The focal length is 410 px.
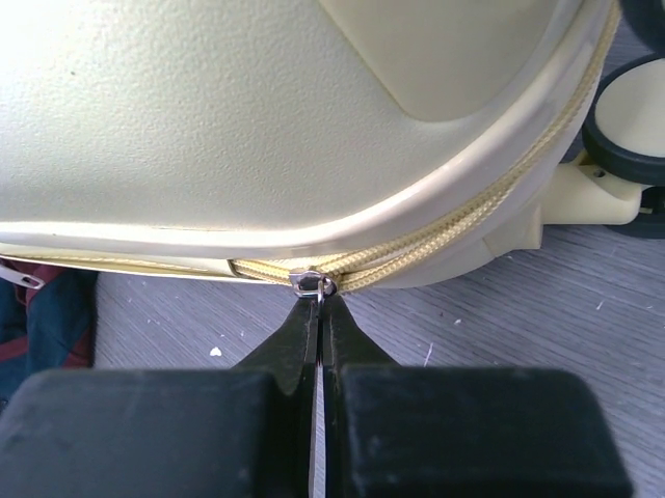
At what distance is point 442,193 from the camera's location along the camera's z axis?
94 millimetres

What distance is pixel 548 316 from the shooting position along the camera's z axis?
7.45 inches

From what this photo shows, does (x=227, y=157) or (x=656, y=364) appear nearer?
(x=227, y=157)

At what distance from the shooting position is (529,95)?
0.080 m

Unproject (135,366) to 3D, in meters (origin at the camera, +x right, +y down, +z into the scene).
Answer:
(-0.157, 0.093, 0.333)

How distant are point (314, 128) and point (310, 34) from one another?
0.060ft

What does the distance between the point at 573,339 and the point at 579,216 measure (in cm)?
6.2

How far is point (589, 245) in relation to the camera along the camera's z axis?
7.34 inches

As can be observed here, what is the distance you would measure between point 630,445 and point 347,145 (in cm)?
17.5

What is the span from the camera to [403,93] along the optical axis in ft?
0.243

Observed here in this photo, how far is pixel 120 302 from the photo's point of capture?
363 millimetres

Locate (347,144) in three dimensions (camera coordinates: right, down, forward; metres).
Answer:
(0.004, -0.022, 0.083)

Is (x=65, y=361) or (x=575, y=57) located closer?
(x=575, y=57)

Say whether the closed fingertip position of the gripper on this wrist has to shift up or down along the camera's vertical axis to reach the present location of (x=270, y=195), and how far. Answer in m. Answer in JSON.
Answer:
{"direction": "up", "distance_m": 0.031}

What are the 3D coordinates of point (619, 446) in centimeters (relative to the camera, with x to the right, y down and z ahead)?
(12.0, 7.9, 16.6)

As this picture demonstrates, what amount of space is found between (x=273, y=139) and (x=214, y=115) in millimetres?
12

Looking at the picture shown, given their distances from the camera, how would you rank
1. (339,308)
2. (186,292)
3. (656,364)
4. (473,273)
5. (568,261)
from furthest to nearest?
(186,292), (473,273), (568,261), (656,364), (339,308)

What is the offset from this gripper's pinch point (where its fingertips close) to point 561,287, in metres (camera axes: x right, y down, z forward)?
(0.112, -0.002, 0.039)

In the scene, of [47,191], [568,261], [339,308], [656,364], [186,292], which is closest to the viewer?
[47,191]

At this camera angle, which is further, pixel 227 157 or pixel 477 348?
pixel 477 348

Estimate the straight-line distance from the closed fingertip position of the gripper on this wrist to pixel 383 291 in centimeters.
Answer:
9.2

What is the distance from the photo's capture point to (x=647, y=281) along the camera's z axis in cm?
17.2

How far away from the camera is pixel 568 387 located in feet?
0.111

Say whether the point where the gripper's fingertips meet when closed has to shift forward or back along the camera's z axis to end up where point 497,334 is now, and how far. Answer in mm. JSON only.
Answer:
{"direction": "forward", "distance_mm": 49}

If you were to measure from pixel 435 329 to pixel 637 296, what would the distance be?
0.089 m

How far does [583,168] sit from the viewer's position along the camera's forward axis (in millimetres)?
146

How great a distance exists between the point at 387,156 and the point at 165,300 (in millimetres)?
290
